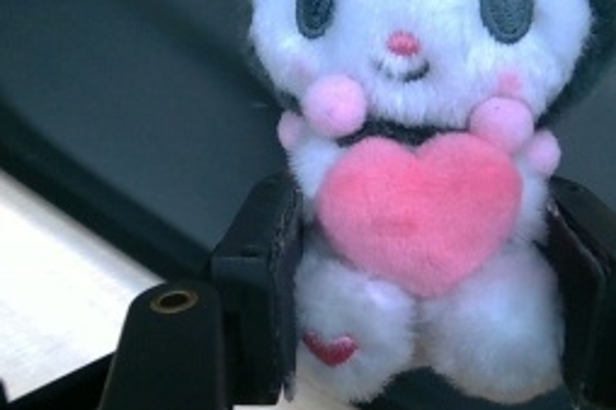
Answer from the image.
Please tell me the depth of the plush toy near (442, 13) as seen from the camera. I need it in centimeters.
The depth of the plush toy near (442, 13) is 6.6 cm.

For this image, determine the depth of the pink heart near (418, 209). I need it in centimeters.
From where the picture was taken, the pink heart near (418, 209) is about 6.6 cm away.

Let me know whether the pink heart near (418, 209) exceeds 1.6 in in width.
nope

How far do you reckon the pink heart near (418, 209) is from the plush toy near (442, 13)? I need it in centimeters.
The pink heart near (418, 209) and the plush toy near (442, 13) sit about 2.5 cm from each other.

